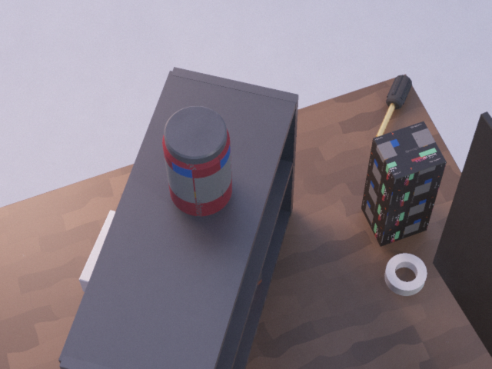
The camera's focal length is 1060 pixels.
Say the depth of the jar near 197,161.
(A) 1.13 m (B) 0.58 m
A
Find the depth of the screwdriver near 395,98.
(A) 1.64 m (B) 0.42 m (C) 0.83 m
A
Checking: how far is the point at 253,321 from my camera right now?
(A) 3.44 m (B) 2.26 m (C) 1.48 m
C
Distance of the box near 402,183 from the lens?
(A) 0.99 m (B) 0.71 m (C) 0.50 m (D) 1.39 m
D
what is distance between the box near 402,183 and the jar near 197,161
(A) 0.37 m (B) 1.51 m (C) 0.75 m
A
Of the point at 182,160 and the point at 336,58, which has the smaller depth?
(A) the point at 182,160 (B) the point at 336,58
A
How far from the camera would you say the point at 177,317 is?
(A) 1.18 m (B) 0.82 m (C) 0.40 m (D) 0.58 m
A
